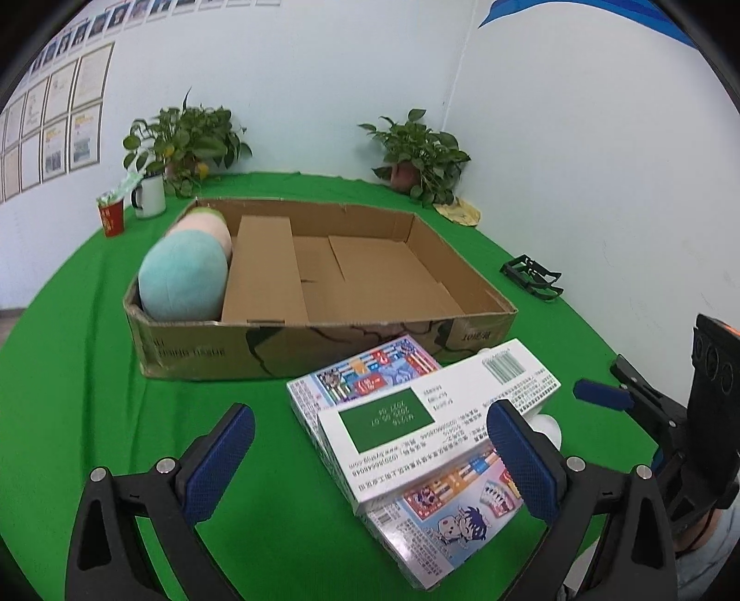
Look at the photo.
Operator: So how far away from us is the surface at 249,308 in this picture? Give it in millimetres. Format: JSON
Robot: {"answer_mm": 244}
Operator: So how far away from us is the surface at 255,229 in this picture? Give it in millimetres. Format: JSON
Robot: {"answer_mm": 374}
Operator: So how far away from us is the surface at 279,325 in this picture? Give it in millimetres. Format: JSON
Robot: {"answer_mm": 235}
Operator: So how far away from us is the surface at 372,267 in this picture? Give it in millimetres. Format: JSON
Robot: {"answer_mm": 486}
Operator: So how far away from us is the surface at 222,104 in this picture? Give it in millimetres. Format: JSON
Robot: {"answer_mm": 775}
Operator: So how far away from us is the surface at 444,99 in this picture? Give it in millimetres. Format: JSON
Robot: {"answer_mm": 978}
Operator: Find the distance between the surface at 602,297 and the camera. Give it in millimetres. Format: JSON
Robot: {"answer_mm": 521}
